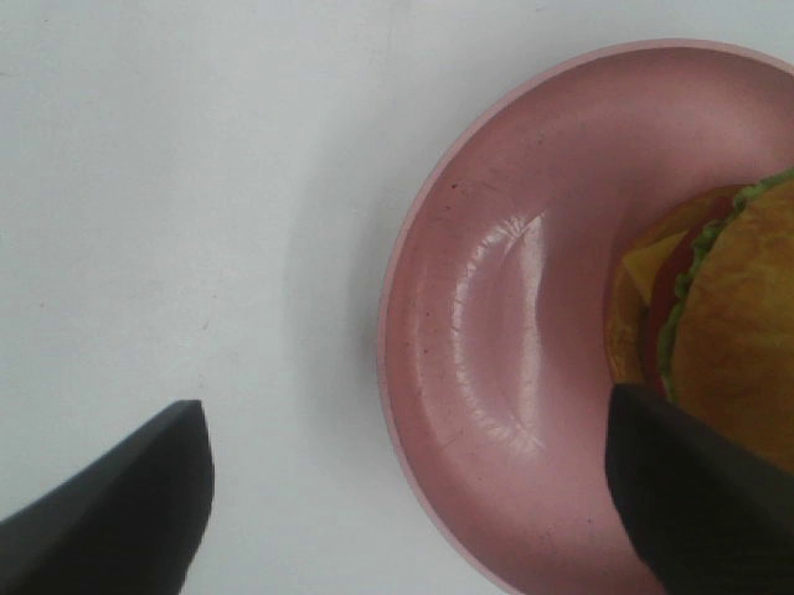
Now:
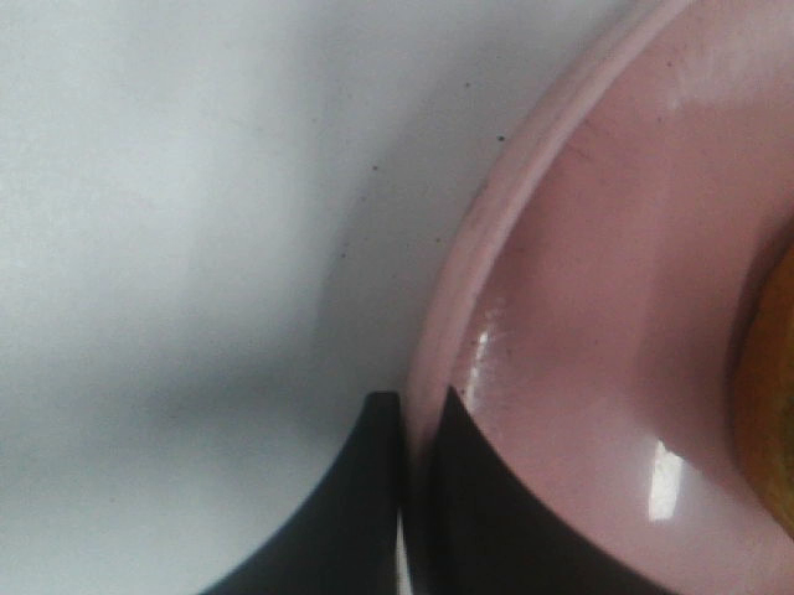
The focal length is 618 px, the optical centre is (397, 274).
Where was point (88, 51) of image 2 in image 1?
[273, 173]
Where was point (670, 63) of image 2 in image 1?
[545, 170]
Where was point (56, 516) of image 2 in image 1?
[238, 388]
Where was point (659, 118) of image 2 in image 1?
[544, 197]
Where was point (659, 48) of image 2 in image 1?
[537, 163]
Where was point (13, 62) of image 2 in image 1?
[244, 178]
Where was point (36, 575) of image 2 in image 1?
[225, 420]
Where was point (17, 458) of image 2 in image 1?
[225, 354]
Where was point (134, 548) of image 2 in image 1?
[272, 413]
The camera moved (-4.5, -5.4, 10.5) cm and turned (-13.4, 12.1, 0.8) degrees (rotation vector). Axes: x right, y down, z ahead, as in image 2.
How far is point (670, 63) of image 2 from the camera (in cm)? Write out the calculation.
Same point in image 1: (545, 170)
Lens distortion: small
Without the rotation = (545, 170) rotated by (13.4, -12.1, -0.8) degrees = (414, 16)
Parallax in x = 414 − 670 = -256 px
Pixels from centre = 414 − 397 = 17 px
Depth = (focal length × move right − pixels from centre × move ahead) / parallax = (618 × (-4.5) − 17 × 10.5) / (-256) = (-2781 − 178.5) / (-256) = -2959.5 / (-256) = 11.6 cm
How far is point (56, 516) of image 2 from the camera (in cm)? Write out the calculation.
Same point in image 1: (238, 388)
Lens distortion: small
Without the rotation = (238, 388) rotated by (13.4, -12.1, -0.8) degrees = (93, 248)
Parallax in y = 248 − 516 = -268 px
Pixels from centre = 248 − 274 = -26 px
Depth = (focal length × move down − pixels from centre × move ahead) / parallax = (618 × (-5.4) − (-26) × 10.5) / (-268) = (-3337.2 − (-273)) / (-268) = -3064.2 / (-268) = 11.4 cm
